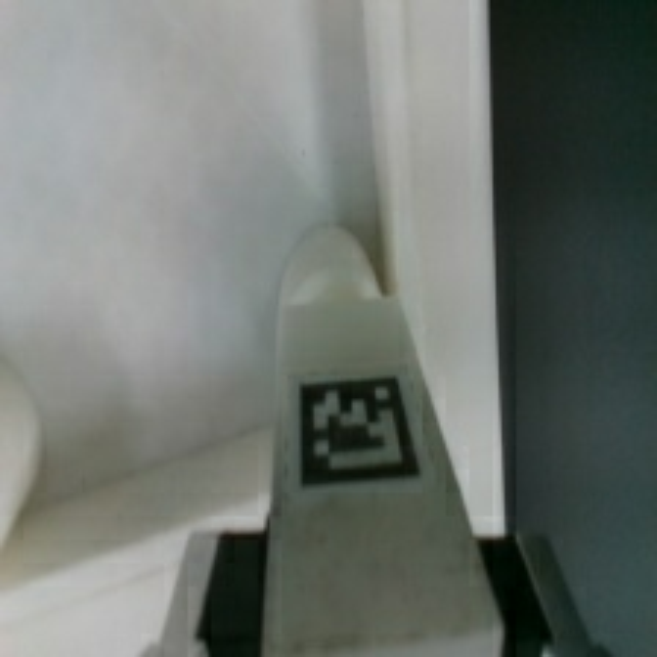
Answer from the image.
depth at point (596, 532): 18.7 cm
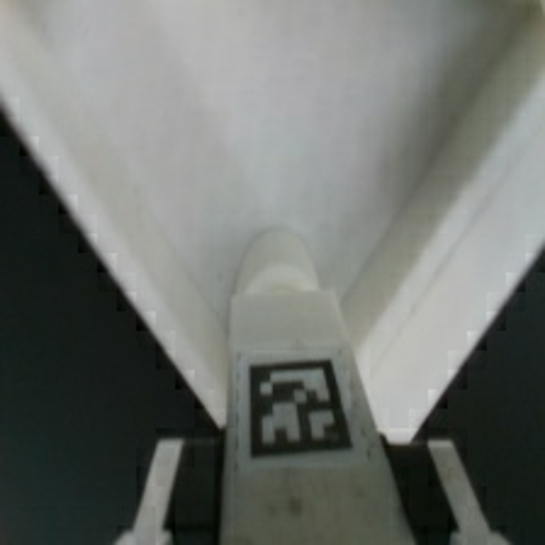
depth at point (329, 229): 14.7 cm
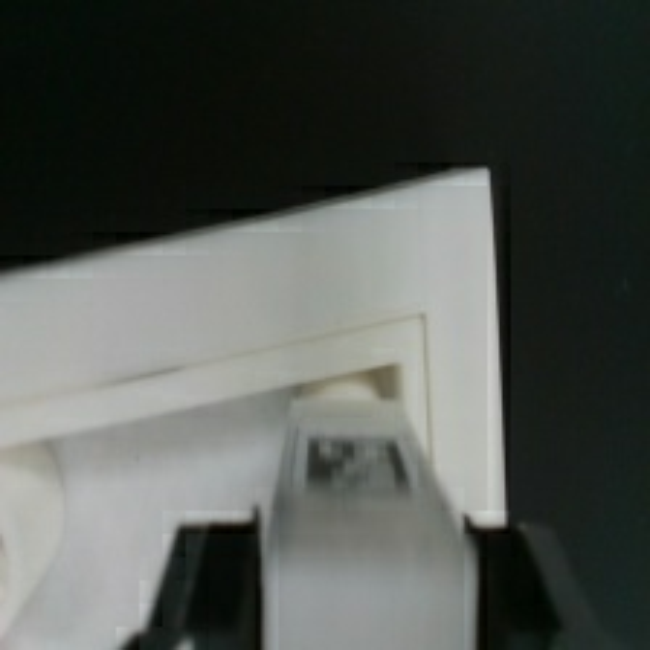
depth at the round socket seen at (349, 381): 13.5 cm
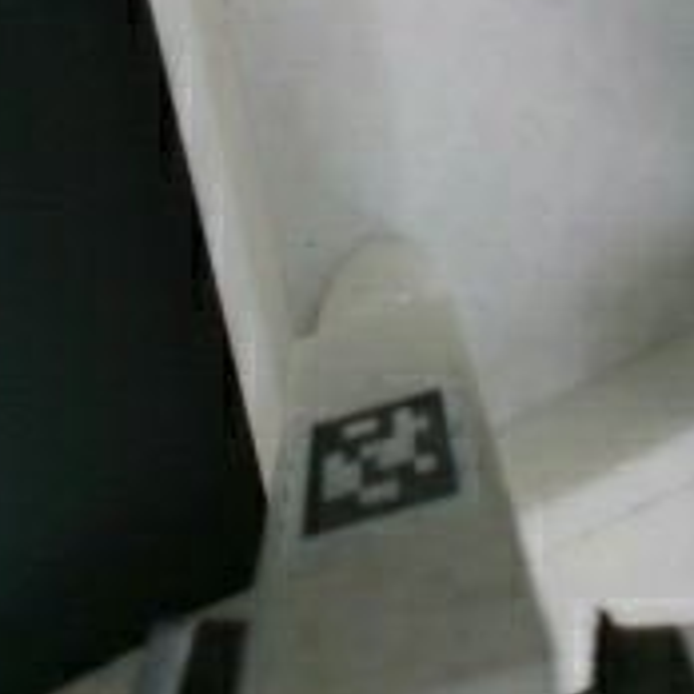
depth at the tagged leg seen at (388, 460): 8.6 cm
